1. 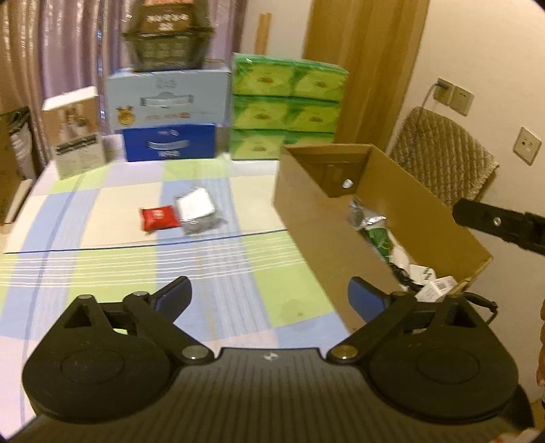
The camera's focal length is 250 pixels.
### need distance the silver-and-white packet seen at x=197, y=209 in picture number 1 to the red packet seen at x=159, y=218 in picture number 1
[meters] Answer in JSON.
{"estimate_m": 0.068}

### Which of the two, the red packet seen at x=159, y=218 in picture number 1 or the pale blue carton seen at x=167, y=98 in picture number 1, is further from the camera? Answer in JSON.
{"estimate": "pale blue carton"}

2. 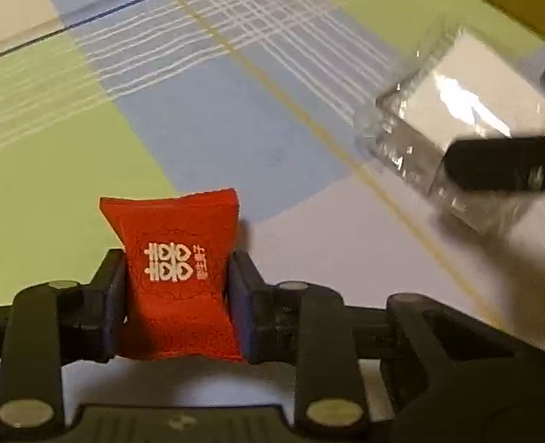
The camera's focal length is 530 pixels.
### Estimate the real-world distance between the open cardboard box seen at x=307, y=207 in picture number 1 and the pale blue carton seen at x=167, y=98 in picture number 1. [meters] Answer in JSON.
{"estimate_m": 0.375}

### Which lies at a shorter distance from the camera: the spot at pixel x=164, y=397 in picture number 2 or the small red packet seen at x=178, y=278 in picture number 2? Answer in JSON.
{"estimate": "small red packet seen at x=178, y=278 in picture number 2"}

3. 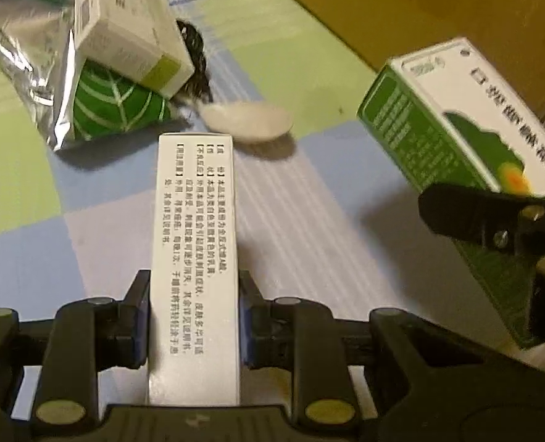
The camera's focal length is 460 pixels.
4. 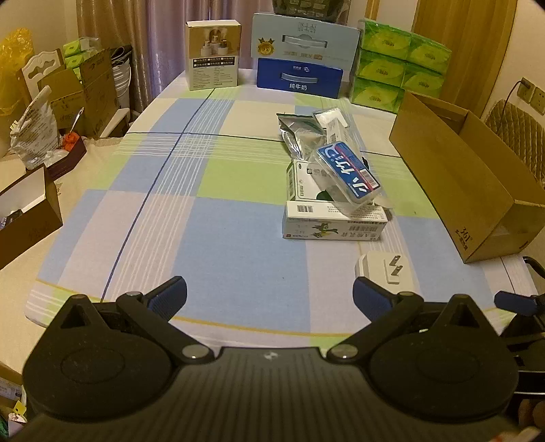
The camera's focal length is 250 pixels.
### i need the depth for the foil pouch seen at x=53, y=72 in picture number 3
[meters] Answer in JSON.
{"estimate_m": 0.252}

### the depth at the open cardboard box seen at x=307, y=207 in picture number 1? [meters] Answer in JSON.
{"estimate_m": 0.367}

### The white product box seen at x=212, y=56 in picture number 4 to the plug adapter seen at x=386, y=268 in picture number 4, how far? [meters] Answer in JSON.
{"estimate_m": 0.603}

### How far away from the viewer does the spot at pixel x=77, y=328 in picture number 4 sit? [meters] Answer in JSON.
{"estimate_m": 0.056}

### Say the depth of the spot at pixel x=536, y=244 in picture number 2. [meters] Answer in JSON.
{"estimate_m": 0.206}

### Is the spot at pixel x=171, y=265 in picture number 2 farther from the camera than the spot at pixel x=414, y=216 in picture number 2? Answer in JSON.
{"estimate": false}

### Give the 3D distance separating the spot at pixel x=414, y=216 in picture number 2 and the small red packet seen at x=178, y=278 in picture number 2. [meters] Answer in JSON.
{"estimate_m": 0.109}

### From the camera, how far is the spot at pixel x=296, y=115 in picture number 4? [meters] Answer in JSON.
{"estimate_m": 0.445}

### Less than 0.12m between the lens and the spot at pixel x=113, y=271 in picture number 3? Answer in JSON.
{"estimate": false}

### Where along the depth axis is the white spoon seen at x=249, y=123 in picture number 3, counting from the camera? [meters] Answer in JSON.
{"estimate_m": 0.263}

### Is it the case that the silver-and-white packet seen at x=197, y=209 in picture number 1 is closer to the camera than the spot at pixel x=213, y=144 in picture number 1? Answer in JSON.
{"estimate": true}

